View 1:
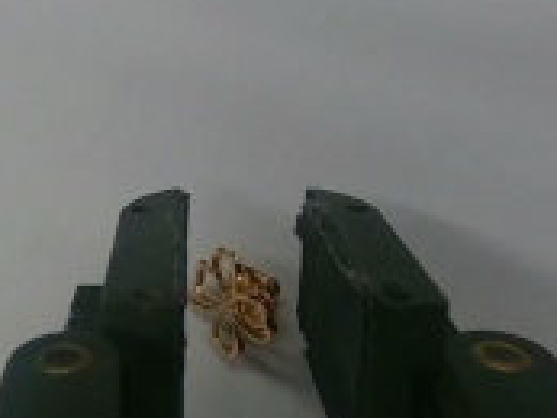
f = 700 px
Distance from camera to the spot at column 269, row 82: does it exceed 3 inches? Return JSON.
{"answer": true}
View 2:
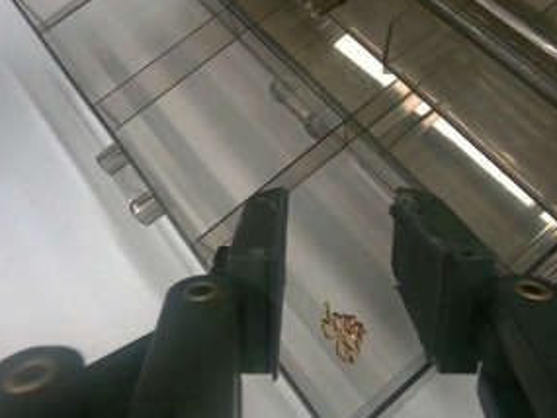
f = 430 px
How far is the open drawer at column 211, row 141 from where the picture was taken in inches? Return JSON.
{"answer_in": 8.1}
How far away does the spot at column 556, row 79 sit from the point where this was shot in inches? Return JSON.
{"answer_in": 3.1}
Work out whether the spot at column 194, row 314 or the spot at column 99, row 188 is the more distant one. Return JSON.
{"answer": "spot at column 99, row 188"}
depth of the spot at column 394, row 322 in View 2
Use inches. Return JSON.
{"answer_in": 6.5}
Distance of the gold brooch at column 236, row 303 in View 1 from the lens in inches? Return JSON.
{"answer_in": 4.4}
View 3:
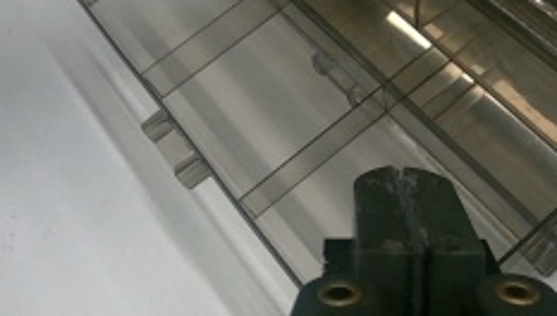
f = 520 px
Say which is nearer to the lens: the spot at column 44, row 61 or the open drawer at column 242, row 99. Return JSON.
{"answer": "open drawer at column 242, row 99"}
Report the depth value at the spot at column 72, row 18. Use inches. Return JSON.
{"answer_in": 12.0}
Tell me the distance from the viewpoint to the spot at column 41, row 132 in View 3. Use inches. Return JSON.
{"answer_in": 10.7}
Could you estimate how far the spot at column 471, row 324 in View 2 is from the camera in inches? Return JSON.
{"answer_in": 2.8}
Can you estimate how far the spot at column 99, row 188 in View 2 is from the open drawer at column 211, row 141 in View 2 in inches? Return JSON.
{"answer_in": 2.3}
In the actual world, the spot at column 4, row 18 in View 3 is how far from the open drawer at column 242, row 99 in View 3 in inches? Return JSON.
{"answer_in": 6.1}
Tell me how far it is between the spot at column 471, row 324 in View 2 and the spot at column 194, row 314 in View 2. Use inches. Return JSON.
{"answer_in": 1.8}
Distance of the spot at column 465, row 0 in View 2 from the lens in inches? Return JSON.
{"answer_in": 3.6}
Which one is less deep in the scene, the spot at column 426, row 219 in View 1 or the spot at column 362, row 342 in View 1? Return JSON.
{"answer": "spot at column 362, row 342 in View 1"}
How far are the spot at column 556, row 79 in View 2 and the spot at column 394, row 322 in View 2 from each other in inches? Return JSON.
{"answer_in": 4.4}
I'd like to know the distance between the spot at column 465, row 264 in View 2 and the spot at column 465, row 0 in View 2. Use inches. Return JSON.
{"answer_in": 2.4}
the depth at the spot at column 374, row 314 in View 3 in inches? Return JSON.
{"answer_in": 2.6}
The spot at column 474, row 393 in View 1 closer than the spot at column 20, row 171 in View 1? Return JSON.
{"answer": true}
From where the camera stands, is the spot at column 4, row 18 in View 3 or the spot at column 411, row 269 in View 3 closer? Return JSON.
{"answer": "spot at column 411, row 269 in View 3"}
